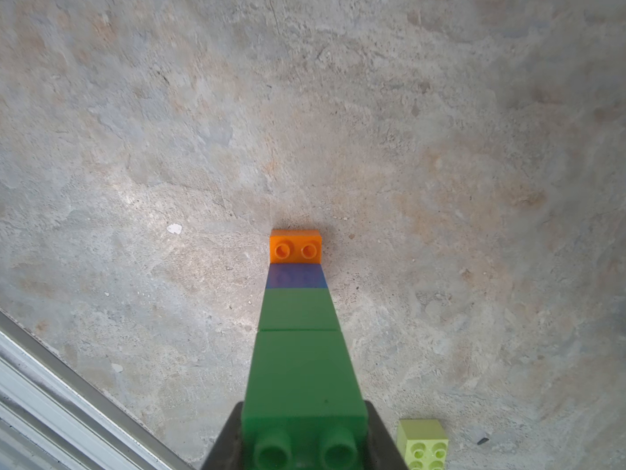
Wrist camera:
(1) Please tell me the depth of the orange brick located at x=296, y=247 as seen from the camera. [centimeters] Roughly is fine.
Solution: 18 cm
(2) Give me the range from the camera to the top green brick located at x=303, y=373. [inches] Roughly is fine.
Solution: 3 in
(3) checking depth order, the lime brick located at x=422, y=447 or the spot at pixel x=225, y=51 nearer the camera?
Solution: the spot at pixel x=225, y=51
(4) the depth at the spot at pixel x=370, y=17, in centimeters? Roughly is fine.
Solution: 18 cm
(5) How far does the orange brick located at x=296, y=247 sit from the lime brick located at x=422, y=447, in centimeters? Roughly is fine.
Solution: 17 cm
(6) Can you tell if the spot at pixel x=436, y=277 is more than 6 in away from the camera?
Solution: yes
